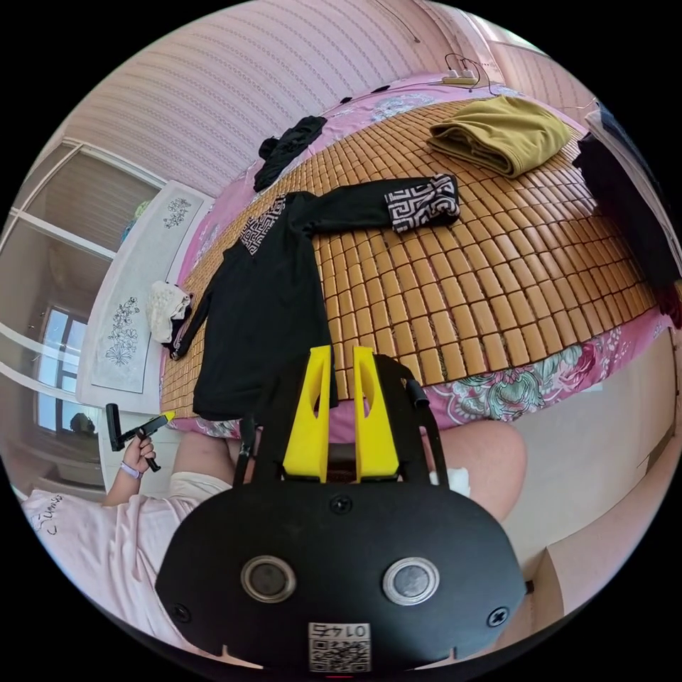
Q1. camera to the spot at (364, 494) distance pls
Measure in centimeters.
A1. Around 4.6 cm.

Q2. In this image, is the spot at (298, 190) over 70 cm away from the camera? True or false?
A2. False.

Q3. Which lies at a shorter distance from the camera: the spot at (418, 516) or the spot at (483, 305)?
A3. The spot at (418, 516).

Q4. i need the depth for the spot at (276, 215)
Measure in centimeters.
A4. Around 44.2 cm.

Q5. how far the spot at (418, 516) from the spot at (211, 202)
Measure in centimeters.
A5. Around 208.2 cm.

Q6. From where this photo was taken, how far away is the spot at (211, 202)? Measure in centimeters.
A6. Around 122.8 cm.

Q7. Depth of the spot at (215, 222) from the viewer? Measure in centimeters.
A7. Around 92.3 cm.

